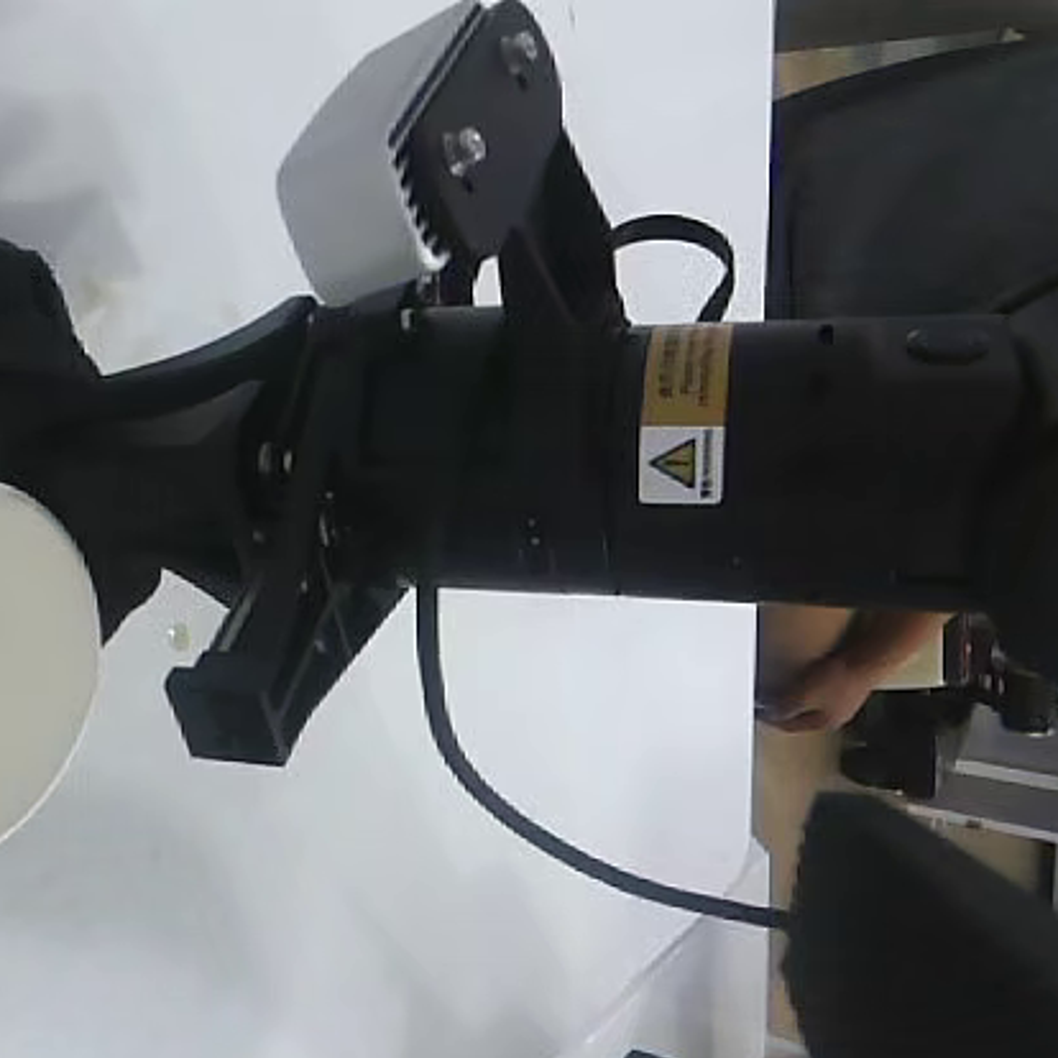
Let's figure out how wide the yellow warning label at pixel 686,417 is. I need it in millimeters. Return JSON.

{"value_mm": 14}

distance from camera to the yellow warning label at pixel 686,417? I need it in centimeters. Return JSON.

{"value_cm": 21.8}

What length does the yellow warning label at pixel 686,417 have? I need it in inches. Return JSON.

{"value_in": 1.3}

